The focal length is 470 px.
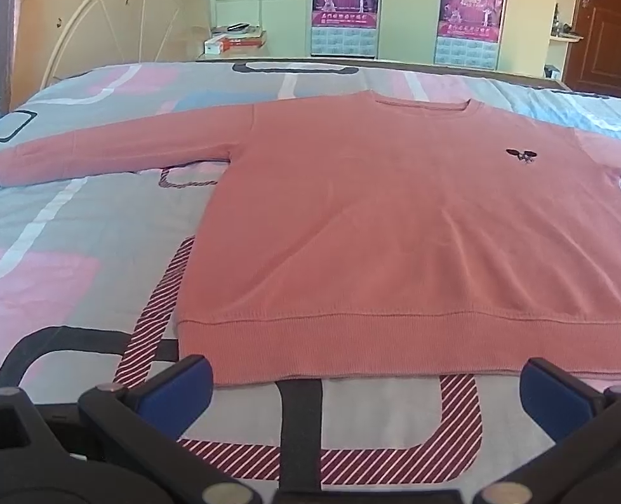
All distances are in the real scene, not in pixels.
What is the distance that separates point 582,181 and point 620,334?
0.903ft

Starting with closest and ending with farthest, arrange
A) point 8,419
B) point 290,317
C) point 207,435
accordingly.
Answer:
point 8,419 < point 207,435 < point 290,317

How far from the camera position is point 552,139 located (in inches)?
24.78

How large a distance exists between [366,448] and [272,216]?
10.44 inches

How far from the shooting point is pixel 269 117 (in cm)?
66.8

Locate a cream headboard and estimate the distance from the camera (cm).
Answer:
(107, 21), 131.7 cm

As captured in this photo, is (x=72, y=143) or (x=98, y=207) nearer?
(x=98, y=207)

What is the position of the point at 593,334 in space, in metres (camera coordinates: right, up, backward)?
(0.243, -0.073, -0.352)

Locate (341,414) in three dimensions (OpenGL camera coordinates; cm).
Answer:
(2.0, -11.3, -31.4)

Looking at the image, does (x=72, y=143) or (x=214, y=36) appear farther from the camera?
(x=214, y=36)

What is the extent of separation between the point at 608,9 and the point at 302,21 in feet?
7.20

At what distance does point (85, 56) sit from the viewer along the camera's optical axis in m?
1.23

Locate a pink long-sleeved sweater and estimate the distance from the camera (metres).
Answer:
(418,237), 0.458 metres

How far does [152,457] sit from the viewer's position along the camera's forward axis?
0.07 metres

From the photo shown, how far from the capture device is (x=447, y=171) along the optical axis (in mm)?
554

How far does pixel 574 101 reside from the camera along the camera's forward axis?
30.90 inches

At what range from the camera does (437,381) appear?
33.3 cm

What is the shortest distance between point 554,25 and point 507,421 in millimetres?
3149

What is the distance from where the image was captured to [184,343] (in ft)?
1.17
